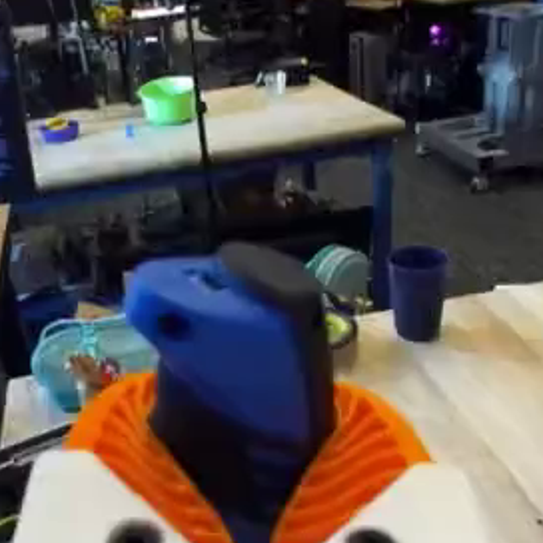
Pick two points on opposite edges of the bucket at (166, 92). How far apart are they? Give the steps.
Physical size ≈ 17.0 cm
Opposite edges: (143, 102), (193, 98)
Size in pixels = √((193 - 143)² + (102 - 98)²) = 50 px
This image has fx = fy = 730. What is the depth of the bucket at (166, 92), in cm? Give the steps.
Depth = focal length · physical size / size in pixels = 730 · 17.0 / 50 = 248.2 cm
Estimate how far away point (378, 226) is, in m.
2.328
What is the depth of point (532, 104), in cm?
395.5
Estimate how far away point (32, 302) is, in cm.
265.6
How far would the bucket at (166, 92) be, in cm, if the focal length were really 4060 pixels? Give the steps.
Depth = focal length · physical size / size in pixels = 4060 · 17.0 / 50 = 1380.4 cm
